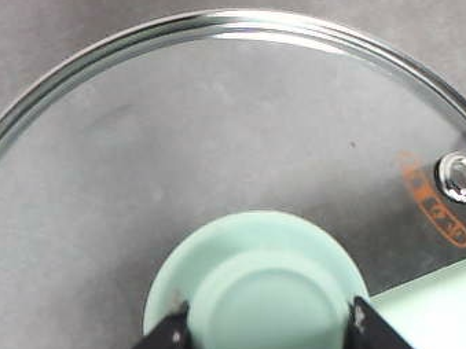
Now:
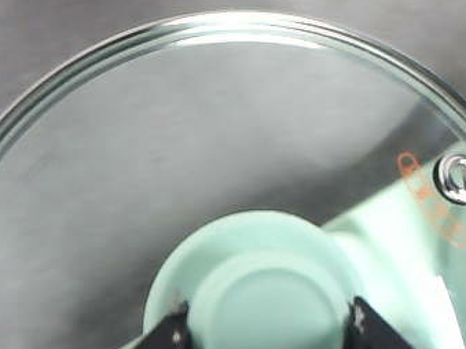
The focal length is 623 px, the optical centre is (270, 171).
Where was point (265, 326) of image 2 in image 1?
moved
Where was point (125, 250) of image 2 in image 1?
hidden
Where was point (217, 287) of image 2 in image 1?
moved
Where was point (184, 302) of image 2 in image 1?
on the gripper
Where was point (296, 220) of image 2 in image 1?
moved
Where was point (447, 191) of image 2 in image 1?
moved
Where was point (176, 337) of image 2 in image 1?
on the gripper
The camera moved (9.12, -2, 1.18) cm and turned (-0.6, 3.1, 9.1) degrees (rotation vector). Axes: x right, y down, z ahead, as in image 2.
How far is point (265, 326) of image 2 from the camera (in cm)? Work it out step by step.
In image 1: it moved, so can't triangulate
Depth ~ 10.9 cm
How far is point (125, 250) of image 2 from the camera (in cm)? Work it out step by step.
In image 1: hidden, so can't triangulate
Depth ~ 37.0 cm
